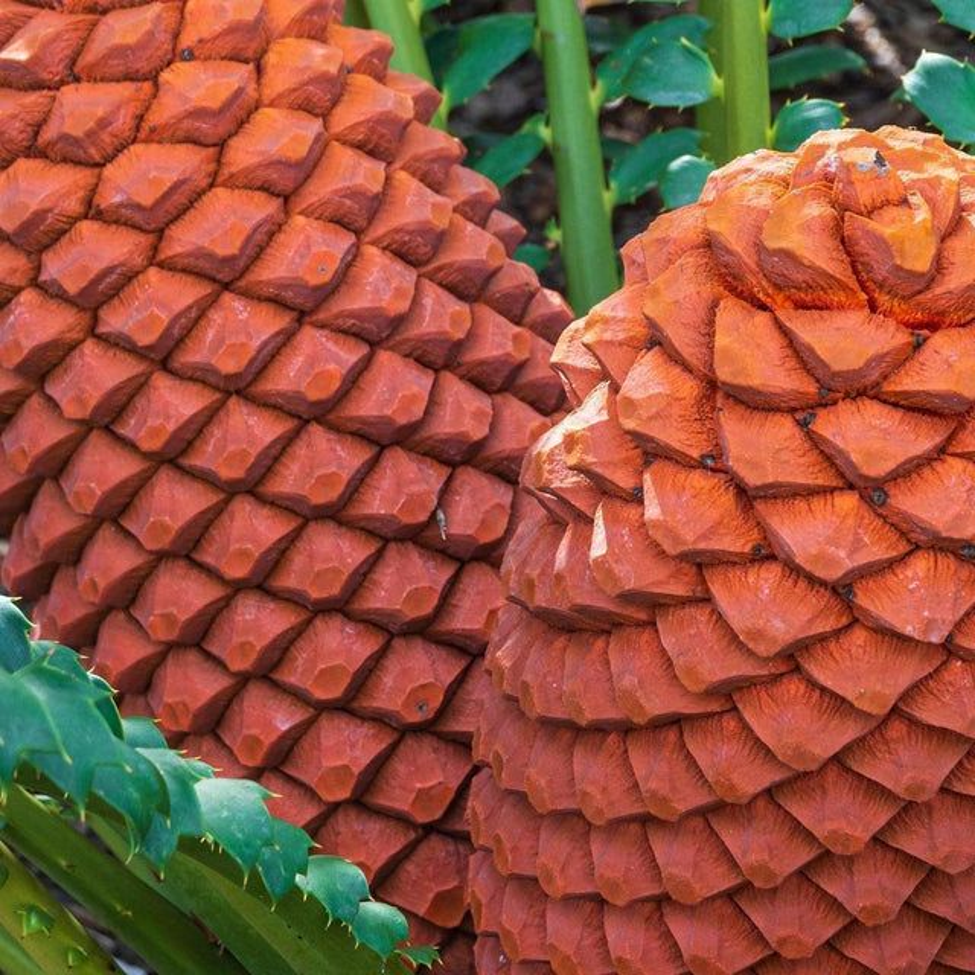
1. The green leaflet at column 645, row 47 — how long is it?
About 1.8 inches, I think.
